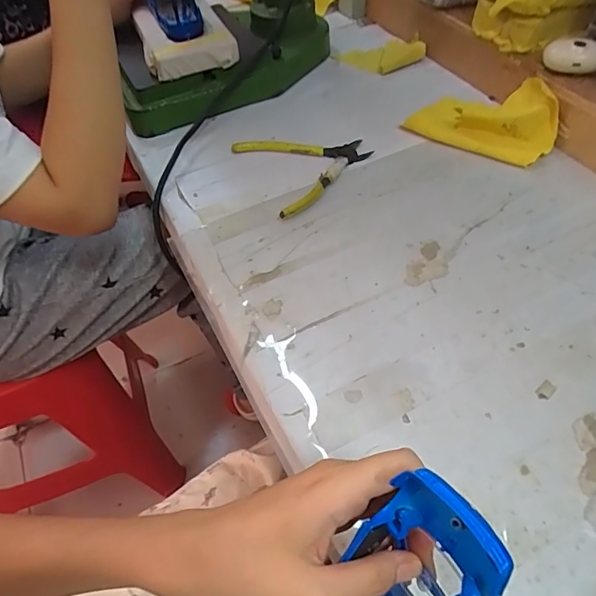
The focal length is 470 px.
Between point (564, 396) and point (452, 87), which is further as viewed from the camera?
point (452, 87)

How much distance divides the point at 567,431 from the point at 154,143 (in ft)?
1.718

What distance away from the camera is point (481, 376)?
1.182ft

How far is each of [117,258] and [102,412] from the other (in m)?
0.330

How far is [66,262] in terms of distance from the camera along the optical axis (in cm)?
59.7

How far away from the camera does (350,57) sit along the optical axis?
69.0cm

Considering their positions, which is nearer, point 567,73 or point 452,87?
point 567,73

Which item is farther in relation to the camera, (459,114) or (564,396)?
(459,114)

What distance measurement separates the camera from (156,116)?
1.880ft

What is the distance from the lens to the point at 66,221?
0.436 metres

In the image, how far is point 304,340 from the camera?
0.385m

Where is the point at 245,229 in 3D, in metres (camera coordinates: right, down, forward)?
(-0.053, -0.069, 0.470)

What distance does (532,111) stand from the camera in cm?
52.7

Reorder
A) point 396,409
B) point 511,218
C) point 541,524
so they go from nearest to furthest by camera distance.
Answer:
point 541,524, point 396,409, point 511,218

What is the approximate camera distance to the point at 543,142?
20.59 inches

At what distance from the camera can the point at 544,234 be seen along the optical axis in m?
0.453

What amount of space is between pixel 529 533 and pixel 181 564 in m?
0.213

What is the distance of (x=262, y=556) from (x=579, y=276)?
369 mm

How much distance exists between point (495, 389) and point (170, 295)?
0.485 m

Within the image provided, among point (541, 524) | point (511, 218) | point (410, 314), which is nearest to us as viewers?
point (541, 524)

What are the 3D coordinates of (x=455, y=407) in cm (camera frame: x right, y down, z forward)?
(11.6, 8.1, 34.6)

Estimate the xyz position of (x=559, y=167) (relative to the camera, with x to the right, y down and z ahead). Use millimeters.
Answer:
(287, -143, 516)

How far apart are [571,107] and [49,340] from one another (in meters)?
0.679
